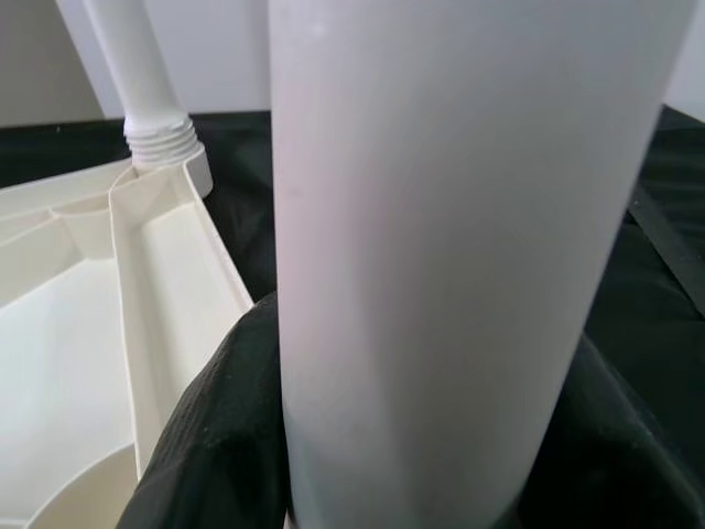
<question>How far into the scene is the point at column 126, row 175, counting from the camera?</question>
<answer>~31.9cm</answer>
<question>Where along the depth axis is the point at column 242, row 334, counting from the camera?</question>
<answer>~6.7cm</answer>
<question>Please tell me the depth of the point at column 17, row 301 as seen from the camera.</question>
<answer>~24.8cm</answer>
